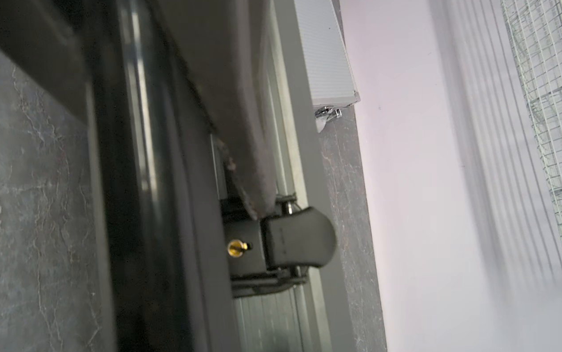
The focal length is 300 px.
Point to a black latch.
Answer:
(297, 241)

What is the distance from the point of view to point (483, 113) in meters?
0.60

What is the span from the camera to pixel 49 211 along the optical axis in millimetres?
200

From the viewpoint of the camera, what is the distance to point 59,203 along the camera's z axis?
20.7cm

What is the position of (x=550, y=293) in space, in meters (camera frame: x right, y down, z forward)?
(0.381, 0.162, 0.500)

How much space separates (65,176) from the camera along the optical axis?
21.5 cm

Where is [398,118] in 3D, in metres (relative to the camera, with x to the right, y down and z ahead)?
(0.228, -0.104, 0.673)

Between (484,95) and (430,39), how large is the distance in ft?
0.49

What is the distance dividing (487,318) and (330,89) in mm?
421

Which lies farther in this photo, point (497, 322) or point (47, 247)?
point (497, 322)

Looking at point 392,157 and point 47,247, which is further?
point 392,157

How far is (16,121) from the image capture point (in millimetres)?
197

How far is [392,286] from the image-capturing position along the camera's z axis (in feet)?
2.00

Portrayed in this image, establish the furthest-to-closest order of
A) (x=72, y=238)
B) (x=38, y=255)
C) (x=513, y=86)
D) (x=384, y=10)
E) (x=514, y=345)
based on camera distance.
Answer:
(x=384, y=10), (x=513, y=86), (x=514, y=345), (x=72, y=238), (x=38, y=255)

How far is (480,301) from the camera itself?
0.54 meters

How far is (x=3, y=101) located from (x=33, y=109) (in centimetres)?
1.9

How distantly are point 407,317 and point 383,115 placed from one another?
37.6 cm

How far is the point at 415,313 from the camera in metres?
0.58
